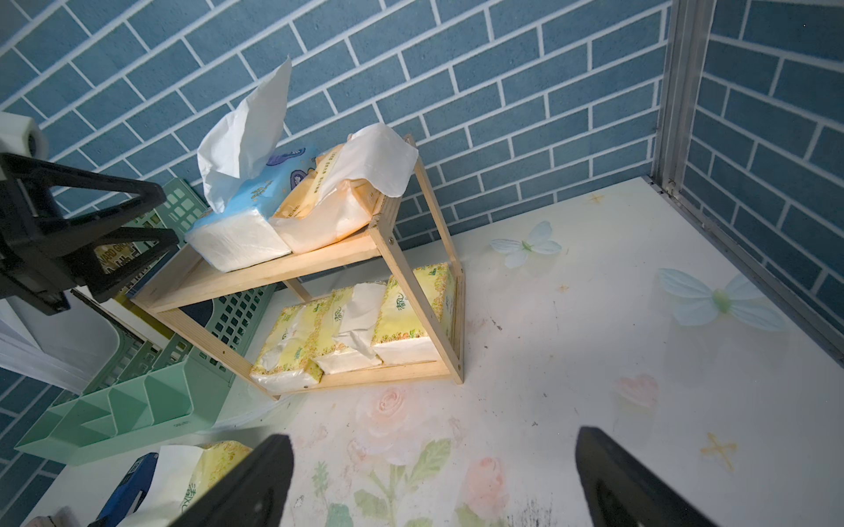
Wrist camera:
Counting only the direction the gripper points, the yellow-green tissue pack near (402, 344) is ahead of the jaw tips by 22.7 cm.
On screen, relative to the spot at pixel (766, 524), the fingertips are higher.
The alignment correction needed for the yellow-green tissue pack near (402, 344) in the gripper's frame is 3.1 cm to the left and 14.9 cm down.
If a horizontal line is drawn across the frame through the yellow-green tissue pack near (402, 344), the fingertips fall below it.
